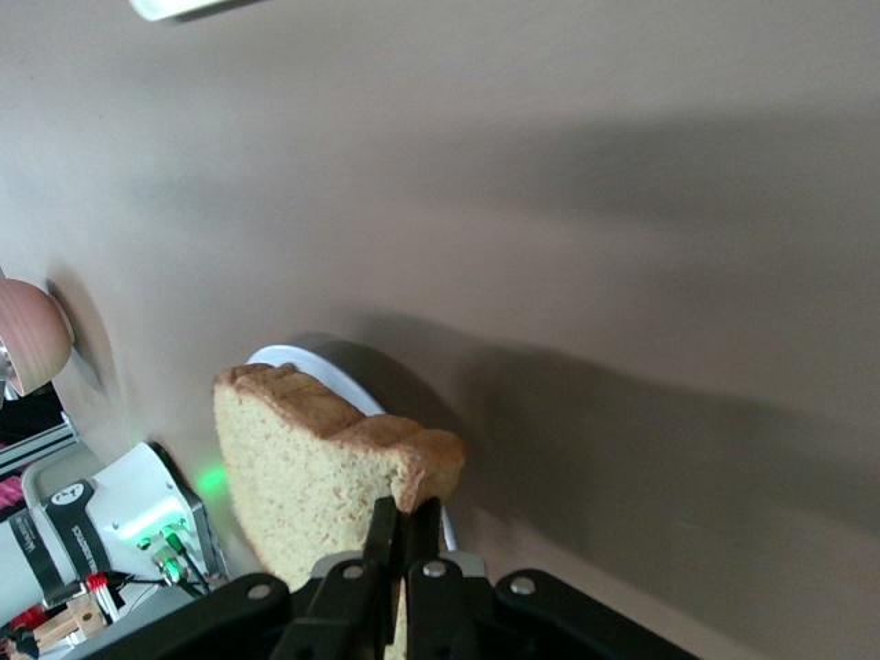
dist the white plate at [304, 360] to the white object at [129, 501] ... 0.54 m.
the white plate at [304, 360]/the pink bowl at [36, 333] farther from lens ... The pink bowl.
